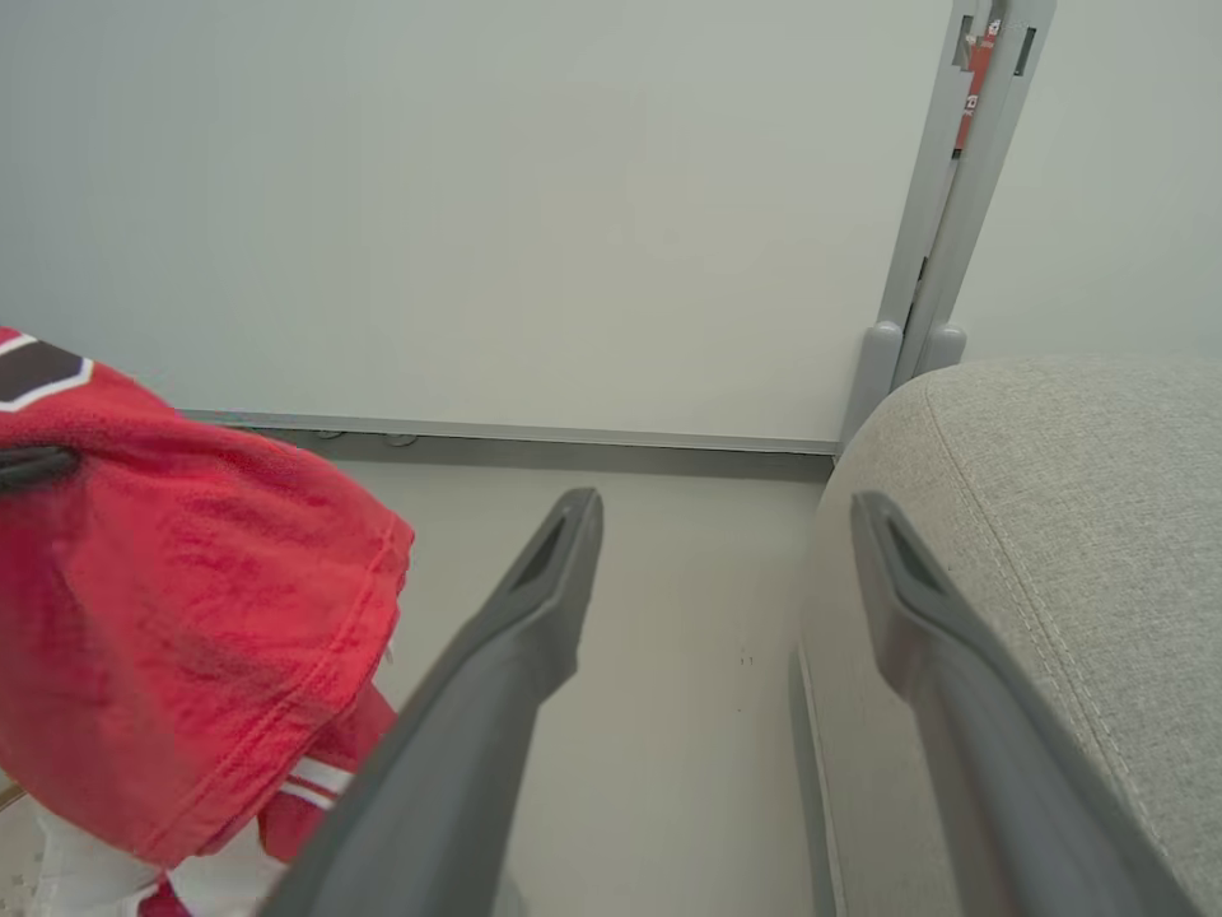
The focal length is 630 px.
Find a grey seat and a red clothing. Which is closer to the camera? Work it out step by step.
Grey seat: at (1221, 533), depth ~ 24.9 cm
Red clothing: at (169, 590), depth ~ 20.3 cm
Compare the depths: 20.3 < 24.9
Answer: red clothing
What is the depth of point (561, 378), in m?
0.690
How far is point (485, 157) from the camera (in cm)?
55.1
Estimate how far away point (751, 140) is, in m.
0.546
